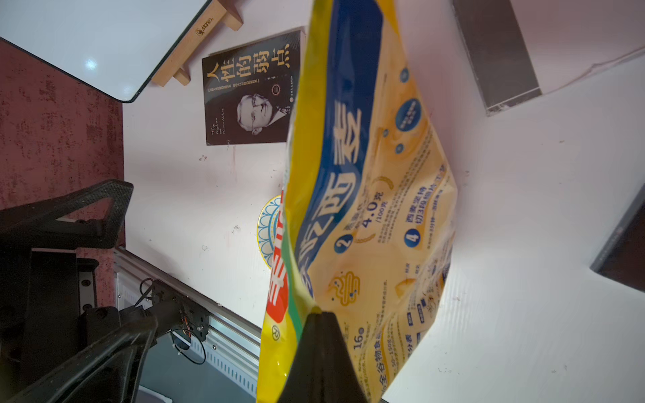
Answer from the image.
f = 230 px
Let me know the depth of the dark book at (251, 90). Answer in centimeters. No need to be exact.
Close to 37 centimeters.
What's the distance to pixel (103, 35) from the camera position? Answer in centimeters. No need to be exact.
It's roughly 36 centimeters from the lens.
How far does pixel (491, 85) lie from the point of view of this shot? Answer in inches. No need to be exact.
Its depth is about 9 inches.
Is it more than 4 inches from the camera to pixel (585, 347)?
Yes
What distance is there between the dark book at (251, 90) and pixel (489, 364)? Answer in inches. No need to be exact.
About 19 inches, straight-line.
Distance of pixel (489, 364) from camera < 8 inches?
No
